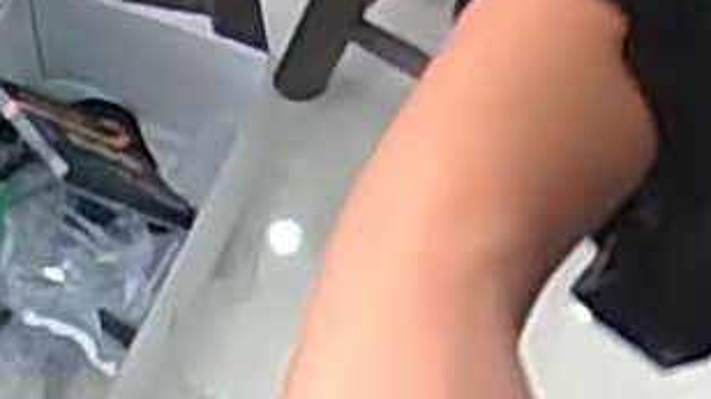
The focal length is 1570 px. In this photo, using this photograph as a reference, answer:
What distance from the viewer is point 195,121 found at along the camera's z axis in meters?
1.581

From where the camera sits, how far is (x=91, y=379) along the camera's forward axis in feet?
4.480

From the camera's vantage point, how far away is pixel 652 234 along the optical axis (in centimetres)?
36.0

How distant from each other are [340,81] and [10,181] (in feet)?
1.332

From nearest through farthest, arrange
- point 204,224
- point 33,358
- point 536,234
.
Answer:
point 536,234
point 33,358
point 204,224

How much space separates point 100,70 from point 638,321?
4.106ft

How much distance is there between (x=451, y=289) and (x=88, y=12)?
49.27 inches

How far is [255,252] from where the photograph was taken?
158.0cm

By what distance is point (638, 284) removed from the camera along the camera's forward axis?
364 millimetres

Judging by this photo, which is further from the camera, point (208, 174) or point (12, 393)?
point (208, 174)

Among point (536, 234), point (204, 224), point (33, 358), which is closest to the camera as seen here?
point (536, 234)

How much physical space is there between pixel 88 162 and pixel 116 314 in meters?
0.141

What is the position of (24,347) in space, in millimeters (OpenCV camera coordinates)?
(-286, 128, 1341)

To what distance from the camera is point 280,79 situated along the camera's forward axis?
1693 millimetres

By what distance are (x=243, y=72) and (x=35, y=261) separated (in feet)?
0.920

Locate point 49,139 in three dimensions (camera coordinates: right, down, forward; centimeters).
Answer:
(-28.5, -5.6, 144.9)

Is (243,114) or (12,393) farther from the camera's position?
(243,114)

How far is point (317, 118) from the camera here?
1.559 meters

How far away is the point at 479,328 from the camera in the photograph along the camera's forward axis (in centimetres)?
29.1

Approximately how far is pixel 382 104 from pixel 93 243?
359 mm

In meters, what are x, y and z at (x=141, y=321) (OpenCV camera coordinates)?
(-0.195, 0.111, 1.419)

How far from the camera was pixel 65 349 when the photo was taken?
1.351 m
